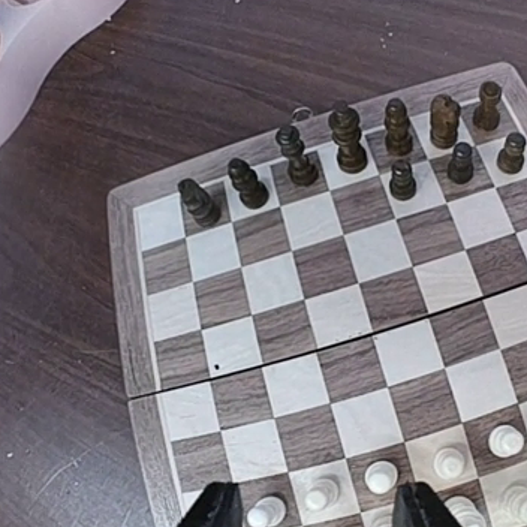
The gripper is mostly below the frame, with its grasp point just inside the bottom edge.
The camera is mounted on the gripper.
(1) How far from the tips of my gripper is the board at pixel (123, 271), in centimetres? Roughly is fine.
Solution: Roughly 24 centimetres.
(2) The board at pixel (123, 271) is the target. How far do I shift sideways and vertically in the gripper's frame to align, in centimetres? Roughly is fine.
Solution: Left: 12 centimetres, down: 5 centimetres.
